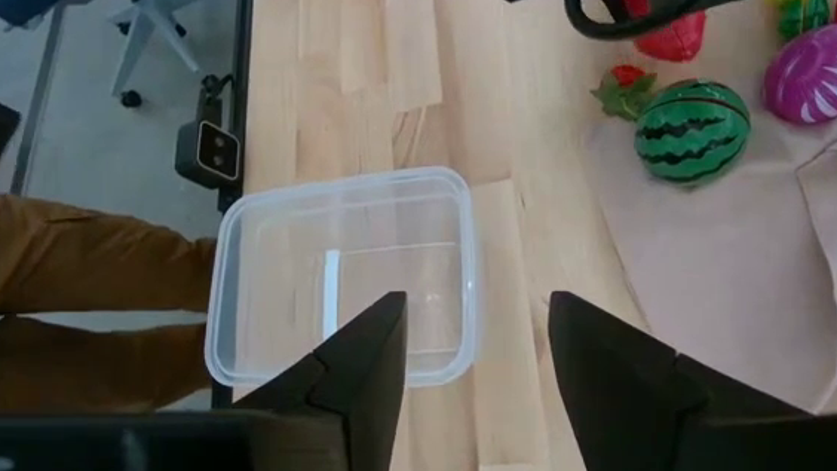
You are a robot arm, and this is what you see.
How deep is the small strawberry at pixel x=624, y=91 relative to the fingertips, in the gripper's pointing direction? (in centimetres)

23.5 centimetres

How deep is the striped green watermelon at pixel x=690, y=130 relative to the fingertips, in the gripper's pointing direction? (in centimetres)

17.3 centimetres

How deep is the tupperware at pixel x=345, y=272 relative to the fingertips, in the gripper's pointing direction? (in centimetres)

24.5 centimetres

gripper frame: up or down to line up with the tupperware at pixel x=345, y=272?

Down

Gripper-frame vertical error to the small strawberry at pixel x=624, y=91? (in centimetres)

Up by 2.9 centimetres

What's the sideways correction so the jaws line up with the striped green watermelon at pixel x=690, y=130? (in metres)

Right by 0.128 metres

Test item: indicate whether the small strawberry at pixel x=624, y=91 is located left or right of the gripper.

Right

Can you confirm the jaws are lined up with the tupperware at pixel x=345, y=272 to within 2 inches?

No

